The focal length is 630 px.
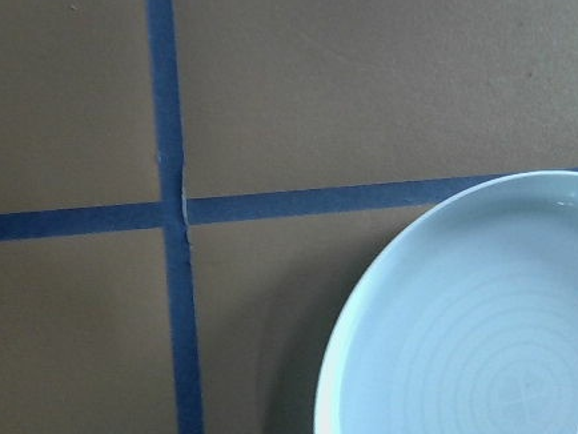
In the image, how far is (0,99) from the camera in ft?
0.763

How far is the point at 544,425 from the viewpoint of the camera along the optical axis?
26.6 cm

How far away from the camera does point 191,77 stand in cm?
24.8

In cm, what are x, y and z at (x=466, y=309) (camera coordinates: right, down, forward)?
(7.2, 3.8, 25.8)

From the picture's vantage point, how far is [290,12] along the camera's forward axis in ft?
0.843

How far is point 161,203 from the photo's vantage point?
24.3cm

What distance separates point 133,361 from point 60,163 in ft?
0.267

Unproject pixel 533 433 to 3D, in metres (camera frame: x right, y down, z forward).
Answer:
(0.102, 0.091, 0.265)

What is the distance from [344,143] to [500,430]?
0.444 feet

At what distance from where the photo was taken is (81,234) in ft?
0.776

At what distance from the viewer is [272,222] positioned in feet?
0.826

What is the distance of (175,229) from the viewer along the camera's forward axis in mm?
244

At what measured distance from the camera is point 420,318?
0.254m

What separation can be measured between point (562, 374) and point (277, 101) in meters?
0.165

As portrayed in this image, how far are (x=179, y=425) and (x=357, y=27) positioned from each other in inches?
6.93

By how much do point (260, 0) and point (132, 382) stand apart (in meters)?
0.159

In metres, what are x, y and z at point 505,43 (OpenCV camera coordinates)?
(0.092, -0.074, 0.275)
